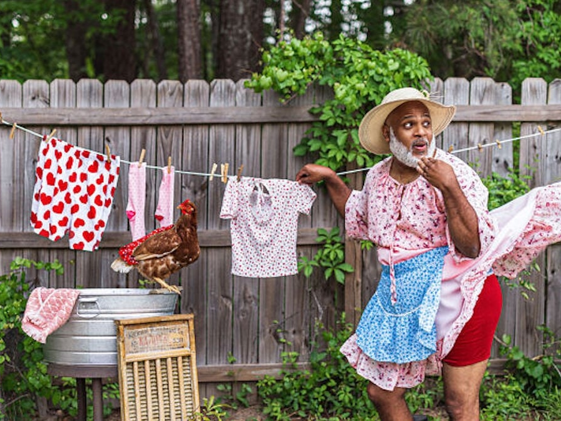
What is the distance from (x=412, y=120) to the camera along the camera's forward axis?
10.0ft

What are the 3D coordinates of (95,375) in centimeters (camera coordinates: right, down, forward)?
(-91, 81, 360)

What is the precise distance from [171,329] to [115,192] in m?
1.10

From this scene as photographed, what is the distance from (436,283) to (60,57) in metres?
9.51

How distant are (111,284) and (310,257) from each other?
4.09 feet

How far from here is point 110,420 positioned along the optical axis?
450 centimetres

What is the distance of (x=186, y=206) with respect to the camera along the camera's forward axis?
3661 mm

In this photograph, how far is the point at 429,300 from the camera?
2.95 metres

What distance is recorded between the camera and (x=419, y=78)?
4.47 m

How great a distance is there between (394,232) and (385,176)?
10.0 inches

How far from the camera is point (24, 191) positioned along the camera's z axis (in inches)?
174

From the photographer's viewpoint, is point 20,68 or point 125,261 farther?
point 20,68

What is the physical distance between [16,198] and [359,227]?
86.5 inches

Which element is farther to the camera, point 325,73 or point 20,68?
point 20,68

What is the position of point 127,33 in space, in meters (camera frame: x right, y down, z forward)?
(-2.01, -2.32, 9.66)

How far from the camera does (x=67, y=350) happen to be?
362 cm

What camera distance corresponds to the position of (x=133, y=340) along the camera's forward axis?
11.8ft

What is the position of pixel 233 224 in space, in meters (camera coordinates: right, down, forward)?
(-0.27, 0.08, 4.16)

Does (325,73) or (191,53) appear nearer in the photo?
(325,73)

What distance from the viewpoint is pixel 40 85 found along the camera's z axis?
438 cm

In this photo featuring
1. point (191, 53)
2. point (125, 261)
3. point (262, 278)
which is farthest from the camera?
point (191, 53)

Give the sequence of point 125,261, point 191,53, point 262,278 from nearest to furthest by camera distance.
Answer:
point 125,261, point 262,278, point 191,53

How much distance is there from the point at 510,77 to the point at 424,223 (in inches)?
187
